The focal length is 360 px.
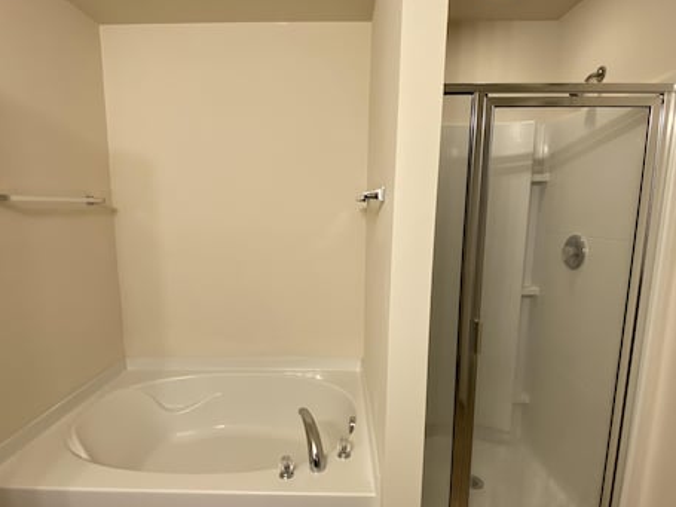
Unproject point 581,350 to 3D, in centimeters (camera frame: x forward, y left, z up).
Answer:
(155, -103, -42)

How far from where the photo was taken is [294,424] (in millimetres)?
1989

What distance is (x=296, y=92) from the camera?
1929mm

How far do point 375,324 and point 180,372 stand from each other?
4.14ft

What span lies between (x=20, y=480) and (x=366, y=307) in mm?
1516

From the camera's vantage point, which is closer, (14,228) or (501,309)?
(14,228)

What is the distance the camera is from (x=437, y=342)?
1.51m

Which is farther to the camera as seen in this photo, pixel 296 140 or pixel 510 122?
pixel 296 140

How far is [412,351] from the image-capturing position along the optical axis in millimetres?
1000

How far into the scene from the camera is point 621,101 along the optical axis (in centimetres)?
127

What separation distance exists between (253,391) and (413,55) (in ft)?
5.89

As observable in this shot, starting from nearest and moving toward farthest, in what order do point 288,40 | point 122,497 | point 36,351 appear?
point 122,497
point 36,351
point 288,40

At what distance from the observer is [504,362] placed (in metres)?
1.78

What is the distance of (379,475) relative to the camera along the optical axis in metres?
1.15

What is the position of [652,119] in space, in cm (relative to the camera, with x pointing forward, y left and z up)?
(124, -103, 43)

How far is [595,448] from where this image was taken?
145 cm

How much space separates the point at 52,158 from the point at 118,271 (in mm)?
671

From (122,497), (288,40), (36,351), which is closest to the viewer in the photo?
(122,497)

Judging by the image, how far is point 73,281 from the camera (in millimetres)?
1647

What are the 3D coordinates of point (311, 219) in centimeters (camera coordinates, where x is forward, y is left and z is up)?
(199, 15, 18)

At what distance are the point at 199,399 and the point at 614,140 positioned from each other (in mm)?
2291

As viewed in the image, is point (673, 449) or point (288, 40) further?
point (288, 40)

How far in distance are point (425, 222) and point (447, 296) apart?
1.79 ft
